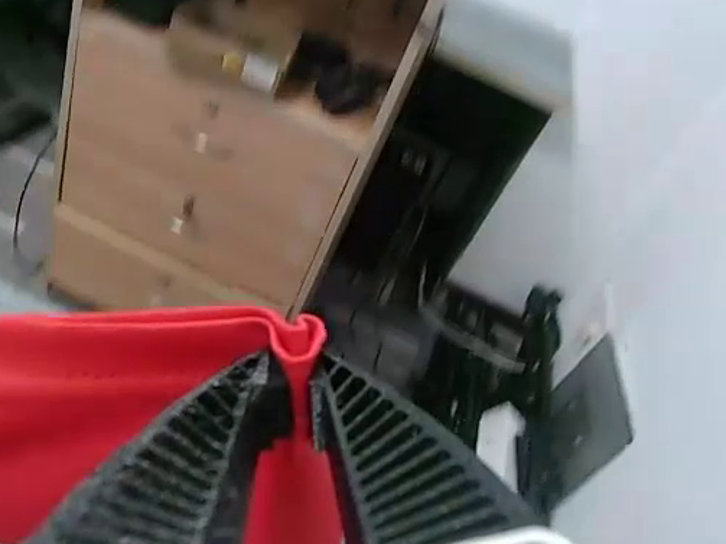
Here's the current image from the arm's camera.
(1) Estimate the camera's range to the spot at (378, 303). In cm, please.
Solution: about 138.9 centimetres
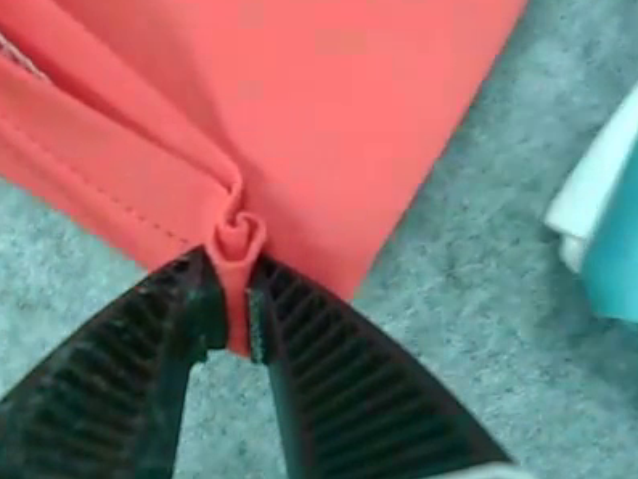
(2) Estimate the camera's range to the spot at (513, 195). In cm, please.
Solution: about 17.7 centimetres
